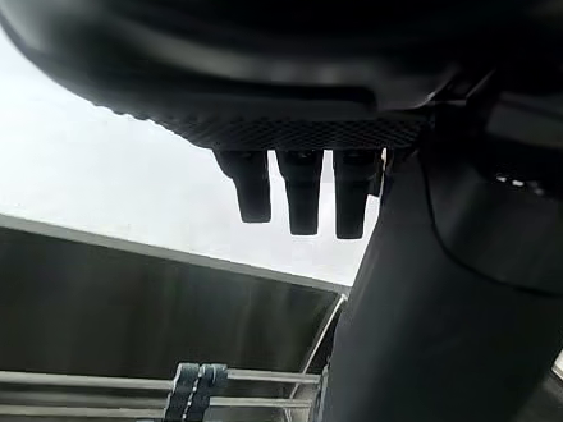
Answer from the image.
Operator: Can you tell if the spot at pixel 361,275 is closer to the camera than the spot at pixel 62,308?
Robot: Yes
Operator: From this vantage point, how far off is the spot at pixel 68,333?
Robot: 15.6 inches
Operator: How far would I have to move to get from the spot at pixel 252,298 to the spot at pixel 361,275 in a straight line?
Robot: 15.7 inches
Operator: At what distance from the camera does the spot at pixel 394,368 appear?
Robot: 2.6 inches
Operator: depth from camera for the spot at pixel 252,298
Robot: 18.1 inches
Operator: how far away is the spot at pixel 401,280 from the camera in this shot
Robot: 2.4 inches
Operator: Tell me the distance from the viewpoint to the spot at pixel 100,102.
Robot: 2.8 inches
